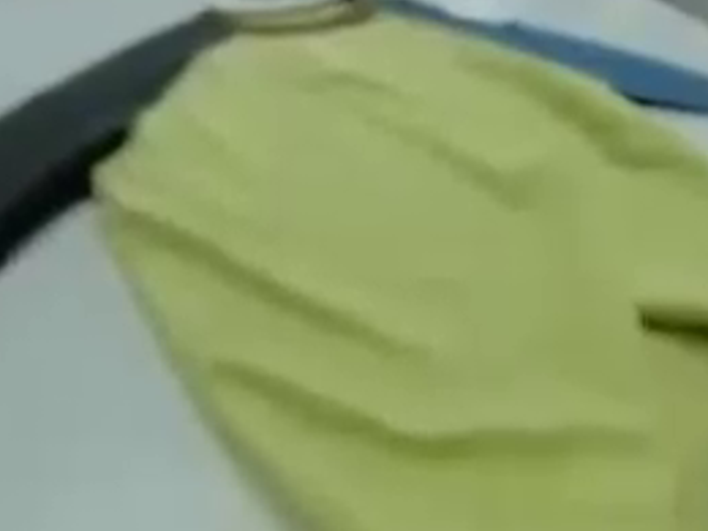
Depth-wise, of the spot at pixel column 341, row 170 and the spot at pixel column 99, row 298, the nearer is the spot at pixel column 99, row 298.
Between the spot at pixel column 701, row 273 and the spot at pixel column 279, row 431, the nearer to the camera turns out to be the spot at pixel column 279, row 431.
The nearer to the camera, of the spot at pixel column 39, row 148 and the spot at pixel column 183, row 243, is the spot at pixel column 183, row 243.
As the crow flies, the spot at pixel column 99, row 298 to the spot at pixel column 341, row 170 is 11.0 centimetres.
